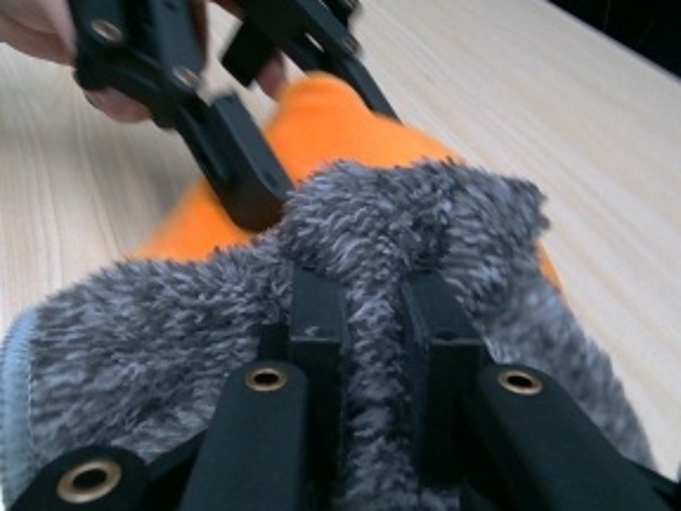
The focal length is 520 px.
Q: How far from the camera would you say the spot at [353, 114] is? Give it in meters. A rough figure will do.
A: 0.16
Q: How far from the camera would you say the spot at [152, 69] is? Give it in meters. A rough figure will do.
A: 0.13
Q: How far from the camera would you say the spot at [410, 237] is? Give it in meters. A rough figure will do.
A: 0.09
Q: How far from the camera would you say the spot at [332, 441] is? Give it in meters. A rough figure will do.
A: 0.07
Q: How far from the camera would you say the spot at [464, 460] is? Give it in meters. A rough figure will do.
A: 0.07
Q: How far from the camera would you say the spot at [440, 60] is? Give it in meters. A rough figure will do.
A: 0.44
